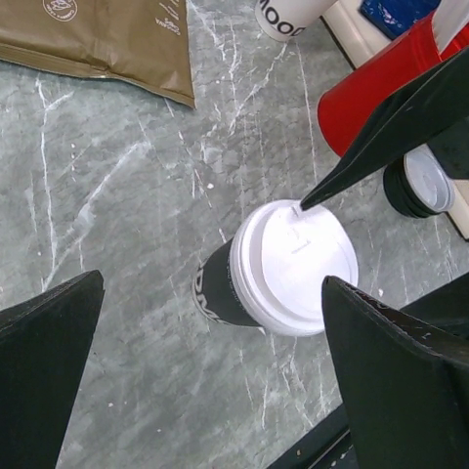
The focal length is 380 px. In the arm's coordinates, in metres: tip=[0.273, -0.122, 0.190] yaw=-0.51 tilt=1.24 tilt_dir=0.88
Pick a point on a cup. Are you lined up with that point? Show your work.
Cup: at (260, 280)
Spot straight below the gripper: (110, 320)
Offset right in the image ≈ 0.062 m
Offset up in the image ≈ 0.018 m
Image right, in the arm's axes = (cos(yaw), sin(yaw)) = (cos(-0.51), sin(-0.51)) = (0.873, -0.488)
Image up, in the arm's axes = (-sin(yaw), cos(yaw)) = (0.488, 0.873)
Move = offset right × image right + offset up × image up = 0.062 × (0.873, -0.488) + 0.018 × (0.488, 0.873) = (0.063, -0.015) m
Goal = tip + move = (0.273, -0.122) + (0.063, -0.015) = (0.336, -0.137) m
Distance to move = √(0.063² + (-0.015)²) = 0.065 m
Lined up (within 0.02 m)? 0.065 ≥ 0.02, so no
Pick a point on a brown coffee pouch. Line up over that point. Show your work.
Brown coffee pouch: at (132, 41)
Spot straight below the gripper: (110, 320)
Offset right in the image ≈ -0.016 m (measured parallel to the ground, though from here the point appears right of the landing spot)
Offset up in the image ≈ 0.237 m
Image right, in the arm's axes = (cos(yaw), sin(yaw)) = (cos(-0.51), sin(-0.51)) = (0.873, -0.488)
Image up, in the arm's axes = (-sin(yaw), cos(yaw)) = (0.488, 0.873)
Move = offset right × image right + offset up × image up = -0.016 × (0.873, -0.488) + 0.237 × (0.488, 0.873) = (0.102, 0.215) m
Goal = tip + move = (0.273, -0.122) + (0.102, 0.215) = (0.375, 0.093) m
Distance to move = √(0.102² + 0.215²) = 0.238 m
Lined up before moving (within 0.02 m)? 0.238 ≥ 0.02, so no
